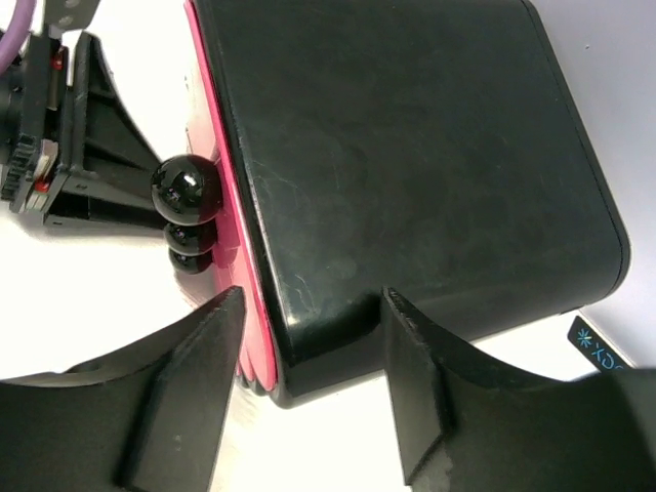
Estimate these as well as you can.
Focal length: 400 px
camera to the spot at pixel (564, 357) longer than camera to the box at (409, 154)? yes
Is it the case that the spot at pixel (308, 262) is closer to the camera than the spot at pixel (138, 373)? no
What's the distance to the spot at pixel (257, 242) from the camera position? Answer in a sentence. Its depth is about 14.2 cm.
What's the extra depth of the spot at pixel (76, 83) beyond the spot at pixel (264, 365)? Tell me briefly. Roughly 7.5 cm farther from the camera.
